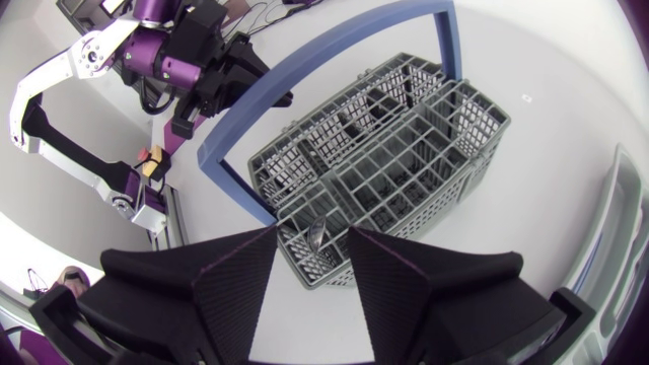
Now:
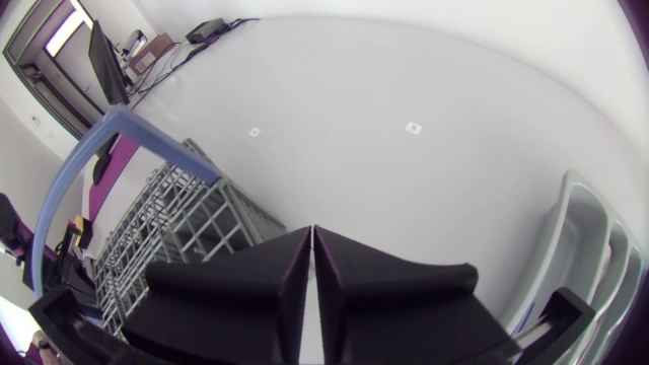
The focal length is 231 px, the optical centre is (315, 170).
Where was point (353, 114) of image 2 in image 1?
[485, 79]
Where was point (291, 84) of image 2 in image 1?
[427, 48]
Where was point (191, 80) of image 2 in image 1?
[303, 32]
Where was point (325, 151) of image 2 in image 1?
hidden
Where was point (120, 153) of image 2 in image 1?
hidden
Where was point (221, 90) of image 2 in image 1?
hidden
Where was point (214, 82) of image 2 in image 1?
hidden
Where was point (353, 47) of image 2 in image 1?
[470, 31]
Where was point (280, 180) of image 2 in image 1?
hidden
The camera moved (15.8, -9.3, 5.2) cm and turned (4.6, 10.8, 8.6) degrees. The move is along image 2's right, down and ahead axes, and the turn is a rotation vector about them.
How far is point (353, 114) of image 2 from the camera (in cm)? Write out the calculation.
Match in image 1: (485, 79)
Lens distortion: too large to triangulate
Depth by eye ≈ 30.8 cm
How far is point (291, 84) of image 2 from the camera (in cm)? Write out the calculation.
Match in image 1: (427, 48)
Lens distortion: too large to triangulate
Depth by eye ≈ 39.1 cm
